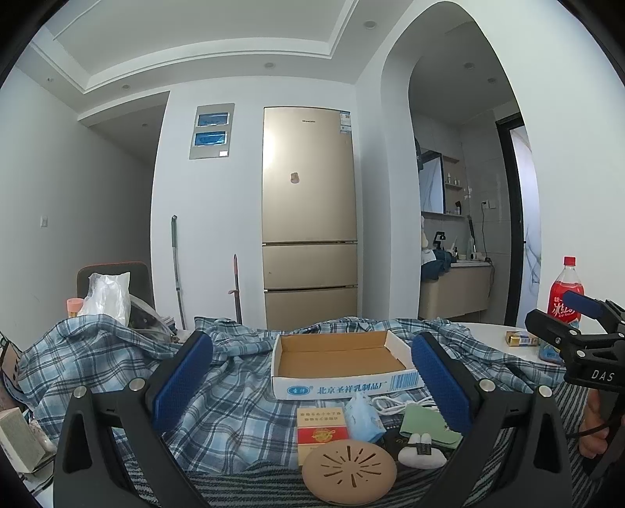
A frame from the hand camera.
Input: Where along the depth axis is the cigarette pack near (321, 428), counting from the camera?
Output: 22.3 centimetres
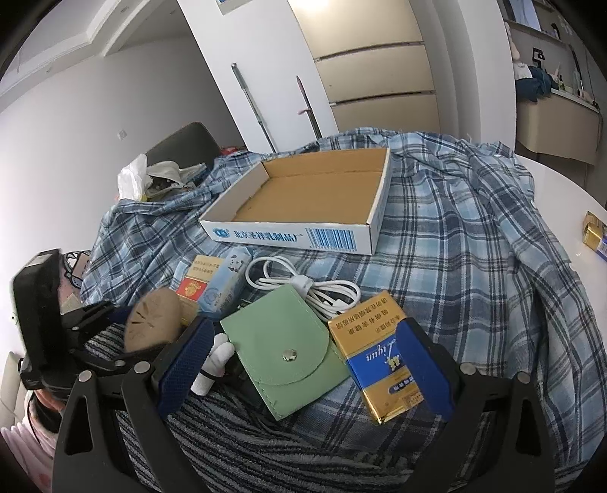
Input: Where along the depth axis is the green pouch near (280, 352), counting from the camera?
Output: 16.6 centimetres
